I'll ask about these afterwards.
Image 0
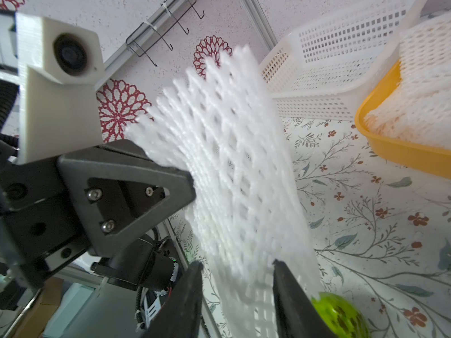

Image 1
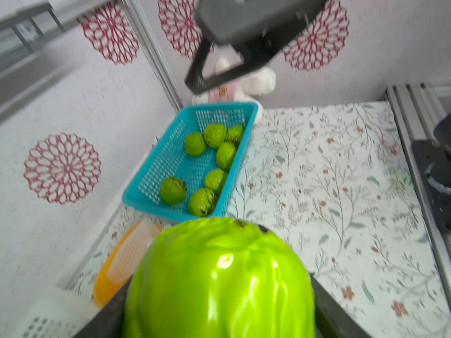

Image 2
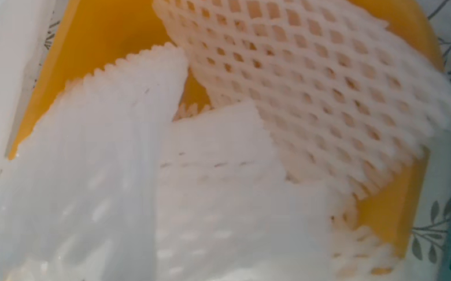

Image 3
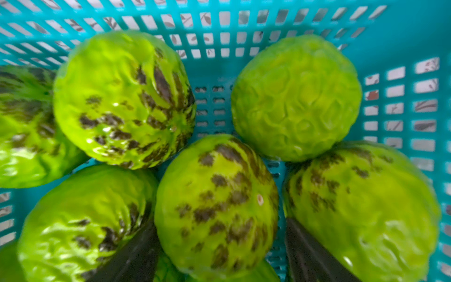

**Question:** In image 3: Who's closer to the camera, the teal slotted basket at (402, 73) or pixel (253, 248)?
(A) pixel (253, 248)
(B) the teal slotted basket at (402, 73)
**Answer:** (A) pixel (253, 248)

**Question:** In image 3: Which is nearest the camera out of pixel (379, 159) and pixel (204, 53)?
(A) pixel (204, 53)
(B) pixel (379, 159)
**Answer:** (B) pixel (379, 159)

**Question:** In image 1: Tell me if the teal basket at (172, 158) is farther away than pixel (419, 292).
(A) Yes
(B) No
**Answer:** (A) Yes

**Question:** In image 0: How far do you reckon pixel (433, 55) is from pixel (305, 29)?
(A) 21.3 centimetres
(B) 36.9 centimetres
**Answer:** (B) 36.9 centimetres

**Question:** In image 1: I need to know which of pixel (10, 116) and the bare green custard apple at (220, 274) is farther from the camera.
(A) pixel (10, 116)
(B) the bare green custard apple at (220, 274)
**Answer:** (A) pixel (10, 116)

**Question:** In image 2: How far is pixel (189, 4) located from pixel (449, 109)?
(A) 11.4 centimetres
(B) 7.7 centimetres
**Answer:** (A) 11.4 centimetres

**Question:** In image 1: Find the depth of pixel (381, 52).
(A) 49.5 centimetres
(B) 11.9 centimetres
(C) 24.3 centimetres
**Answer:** (A) 49.5 centimetres

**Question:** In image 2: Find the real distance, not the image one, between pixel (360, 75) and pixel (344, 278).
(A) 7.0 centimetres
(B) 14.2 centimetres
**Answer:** (A) 7.0 centimetres

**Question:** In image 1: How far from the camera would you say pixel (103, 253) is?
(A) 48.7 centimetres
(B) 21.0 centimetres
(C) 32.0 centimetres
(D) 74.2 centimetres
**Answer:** (A) 48.7 centimetres

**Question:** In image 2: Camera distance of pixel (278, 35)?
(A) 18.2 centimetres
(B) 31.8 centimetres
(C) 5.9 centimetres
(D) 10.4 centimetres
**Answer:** (A) 18.2 centimetres

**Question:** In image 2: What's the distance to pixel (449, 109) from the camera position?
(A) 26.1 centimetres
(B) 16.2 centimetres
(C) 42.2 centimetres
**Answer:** (B) 16.2 centimetres

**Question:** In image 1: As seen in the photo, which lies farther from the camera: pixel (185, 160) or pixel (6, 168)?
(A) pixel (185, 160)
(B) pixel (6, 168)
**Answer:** (A) pixel (185, 160)

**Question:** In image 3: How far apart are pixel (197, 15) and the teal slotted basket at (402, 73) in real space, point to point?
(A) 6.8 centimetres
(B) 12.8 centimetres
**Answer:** (B) 12.8 centimetres

